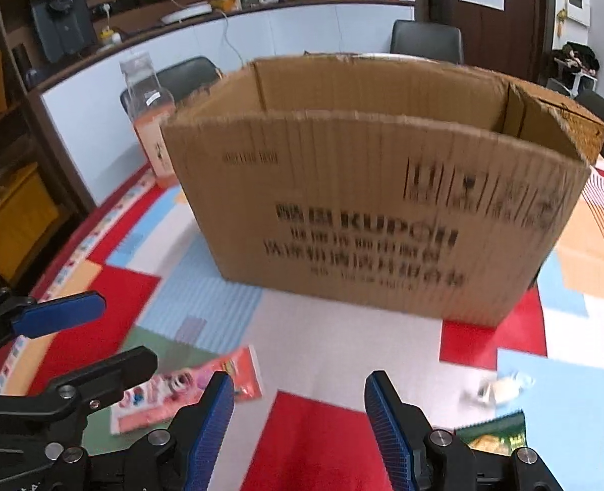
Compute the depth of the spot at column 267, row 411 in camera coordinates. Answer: 18.0 centimetres
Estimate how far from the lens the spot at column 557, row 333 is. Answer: 18.7 centimetres
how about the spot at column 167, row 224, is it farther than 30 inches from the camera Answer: no
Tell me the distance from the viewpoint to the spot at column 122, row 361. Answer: 11.3 centimetres
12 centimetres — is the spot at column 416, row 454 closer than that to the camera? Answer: yes
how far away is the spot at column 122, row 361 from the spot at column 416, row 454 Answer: 12.0 centimetres
